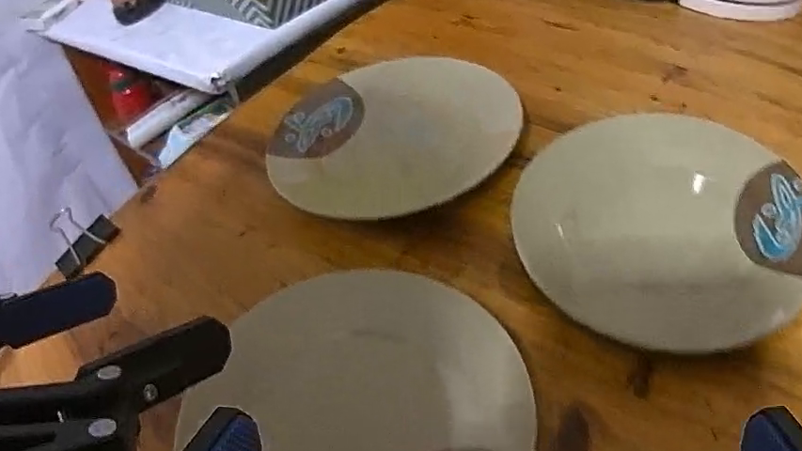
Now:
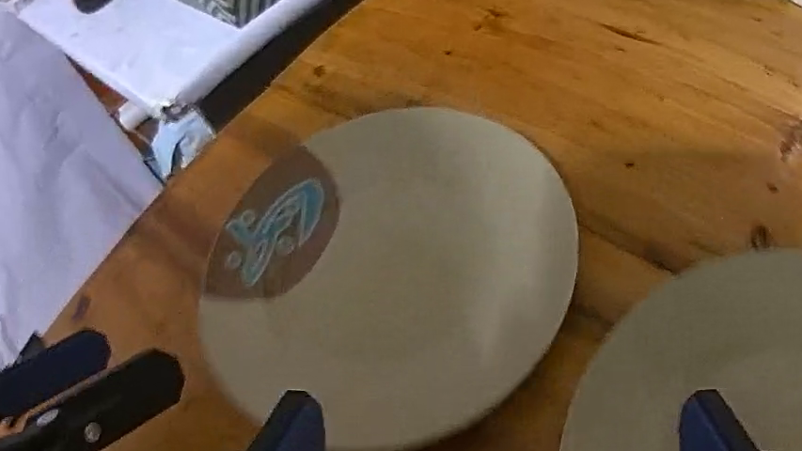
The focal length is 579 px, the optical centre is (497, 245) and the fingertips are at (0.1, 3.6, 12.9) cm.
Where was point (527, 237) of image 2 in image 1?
[487, 114]
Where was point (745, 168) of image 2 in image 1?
[635, 89]
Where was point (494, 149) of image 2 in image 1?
[467, 76]
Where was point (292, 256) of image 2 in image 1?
[331, 137]
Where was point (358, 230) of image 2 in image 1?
[376, 122]
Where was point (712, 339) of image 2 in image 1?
[606, 156]
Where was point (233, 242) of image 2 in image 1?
[290, 129]
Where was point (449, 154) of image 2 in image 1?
[438, 80]
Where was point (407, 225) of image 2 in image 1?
[409, 118]
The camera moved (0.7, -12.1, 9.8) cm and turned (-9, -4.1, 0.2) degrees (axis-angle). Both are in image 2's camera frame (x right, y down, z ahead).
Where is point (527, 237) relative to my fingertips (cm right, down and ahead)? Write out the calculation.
In image 1: (487, 114)
Lens distortion: small
With the camera's turn undone = (487, 114) rotated by (9, 4.1, -0.2) degrees = (528, 14)
Parallax in y = 14 − 237 = -223 px
Pixels from centre = 14 − 245 = -231 px
Depth = (focal length × move down − pixels from centre × move ahead) ÷ parallax = (579 × (-12.1) − (-231) × 9.8) ÷ (-223) = (-7005.9 − (-2263.8)) ÷ (-223) = -4742.1 ÷ (-223) = 21.3 cm
Right of the camera = (x − centre x) × depth ÷ focal length = (527 − 497) × 21.3 ÷ 579 = 1.1 cm
Down from the camera = (y − centre y) × depth ÷ focal length = (237 − 245) × 21.3 ÷ 579 = -0.3 cm
Offset = (right, down, depth) − fingertips = (1.1, -0.3, 21.3) − (0.1, 3.6, 12.9) = (1.0, -3.9, 8.4) cm
Would closing now pinch that exact spot? no
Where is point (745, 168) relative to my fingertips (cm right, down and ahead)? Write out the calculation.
In image 1: (635, 89)
Lens distortion: large, but it mostly cancels out here
With the camera's turn undone = (635, 89) rotated by (9, 4.1, -0.2) degrees = (688, -19)
Parallax in y = -19 − 168 = -187 px
Pixels from centre = -19 − 245 = -264 px
Depth = (focal length × move down − pixels from centre × move ahead) ÷ parallax = (579 × (-12.1) − (-264) × 9.8) ÷ (-187) = (-7005.9 − (-2587.2)) ÷ (-187) = -4418.7 ÷ (-187) = 23.6 cm
Right of the camera ≈ 10.9 cm
Down from the camera ≈ -3.4 cm
Offset = (right, down, depth) − fingertips = (10.9, -3.4, 23.6) − (0.1, 3.6, 12.9) = (10.8, -7.0, 10.7) cm
Would closing now pinch that exact spot? no
